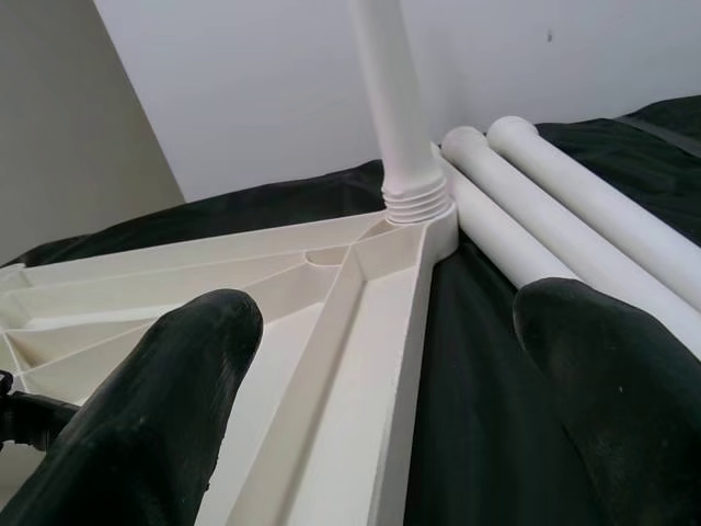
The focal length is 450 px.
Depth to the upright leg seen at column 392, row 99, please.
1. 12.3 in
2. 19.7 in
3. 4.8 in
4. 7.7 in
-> 1
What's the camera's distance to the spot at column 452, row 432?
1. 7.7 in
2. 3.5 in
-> 1
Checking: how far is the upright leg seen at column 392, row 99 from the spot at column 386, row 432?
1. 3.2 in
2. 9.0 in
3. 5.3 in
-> 2
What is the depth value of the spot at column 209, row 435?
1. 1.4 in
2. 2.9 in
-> 2
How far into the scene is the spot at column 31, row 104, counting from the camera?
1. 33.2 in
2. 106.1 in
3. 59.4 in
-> 1
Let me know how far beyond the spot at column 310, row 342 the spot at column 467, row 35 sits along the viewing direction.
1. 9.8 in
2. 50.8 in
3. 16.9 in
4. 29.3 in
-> 1
